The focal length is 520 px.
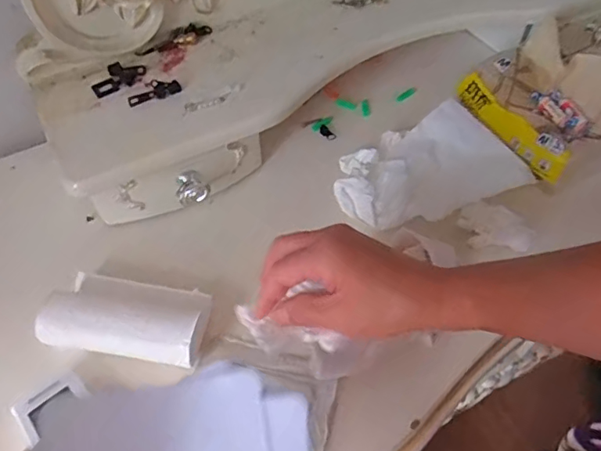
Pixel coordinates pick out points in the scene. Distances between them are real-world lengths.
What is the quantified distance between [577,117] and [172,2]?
1.381 feet

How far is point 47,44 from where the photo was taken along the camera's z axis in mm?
483

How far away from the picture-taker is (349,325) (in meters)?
0.309

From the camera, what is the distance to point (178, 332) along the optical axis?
410mm

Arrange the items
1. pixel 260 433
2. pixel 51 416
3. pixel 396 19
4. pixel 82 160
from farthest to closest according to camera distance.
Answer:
pixel 396 19
pixel 82 160
pixel 51 416
pixel 260 433

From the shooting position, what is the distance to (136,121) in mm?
473

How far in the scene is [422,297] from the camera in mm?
302

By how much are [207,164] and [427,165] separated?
0.741 feet

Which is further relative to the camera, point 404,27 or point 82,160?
point 404,27

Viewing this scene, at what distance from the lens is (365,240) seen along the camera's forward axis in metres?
0.329

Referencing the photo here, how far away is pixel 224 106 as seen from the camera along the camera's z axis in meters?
0.481

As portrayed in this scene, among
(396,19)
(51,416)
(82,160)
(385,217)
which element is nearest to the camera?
(51,416)

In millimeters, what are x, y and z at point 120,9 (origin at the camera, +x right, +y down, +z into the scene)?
(-170, -204, 489)

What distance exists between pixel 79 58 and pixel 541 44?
469 millimetres

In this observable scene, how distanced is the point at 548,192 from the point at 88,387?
476 mm

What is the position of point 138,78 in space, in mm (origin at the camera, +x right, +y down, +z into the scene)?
(-157, -143, 501)

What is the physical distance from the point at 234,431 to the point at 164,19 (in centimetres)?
40.4

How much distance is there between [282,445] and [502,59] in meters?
0.472

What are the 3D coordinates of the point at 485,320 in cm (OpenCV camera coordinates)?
(11.0, 5.7, 30.7)

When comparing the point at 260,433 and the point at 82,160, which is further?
the point at 82,160

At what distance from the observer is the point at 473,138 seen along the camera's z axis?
0.543 m

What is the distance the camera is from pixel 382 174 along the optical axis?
507mm

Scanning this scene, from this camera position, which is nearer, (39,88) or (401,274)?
(401,274)
